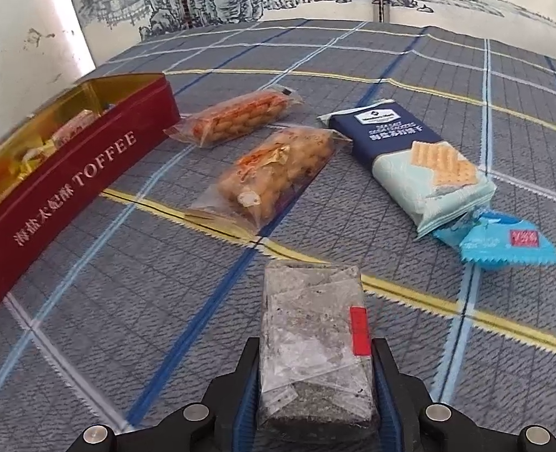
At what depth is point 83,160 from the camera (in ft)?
0.72

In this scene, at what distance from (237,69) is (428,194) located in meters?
0.31

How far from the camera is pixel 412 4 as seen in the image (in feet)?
1.79

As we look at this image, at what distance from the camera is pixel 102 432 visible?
0.215 feet

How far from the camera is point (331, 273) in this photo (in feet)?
0.40

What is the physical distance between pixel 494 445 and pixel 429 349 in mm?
62

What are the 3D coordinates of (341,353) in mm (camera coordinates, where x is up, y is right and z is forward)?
(-39, 19, 99)

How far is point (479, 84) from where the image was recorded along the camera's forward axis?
0.940 ft

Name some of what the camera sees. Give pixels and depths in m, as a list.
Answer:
- navy cracker pack [416, 160]: 0.179 m
- small blue packet [508, 243]: 0.114 m

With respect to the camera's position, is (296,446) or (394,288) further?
(394,288)

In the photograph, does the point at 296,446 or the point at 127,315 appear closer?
the point at 296,446

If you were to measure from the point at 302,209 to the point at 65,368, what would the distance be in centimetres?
15.4

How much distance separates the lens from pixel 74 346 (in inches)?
5.84

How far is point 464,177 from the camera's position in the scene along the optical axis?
16.5cm

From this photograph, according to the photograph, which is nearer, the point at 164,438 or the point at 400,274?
the point at 164,438

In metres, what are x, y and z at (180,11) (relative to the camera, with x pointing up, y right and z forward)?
(0.582, -0.277, 0.771)

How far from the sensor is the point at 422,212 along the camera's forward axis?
0.15 m

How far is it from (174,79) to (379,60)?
25.6 centimetres
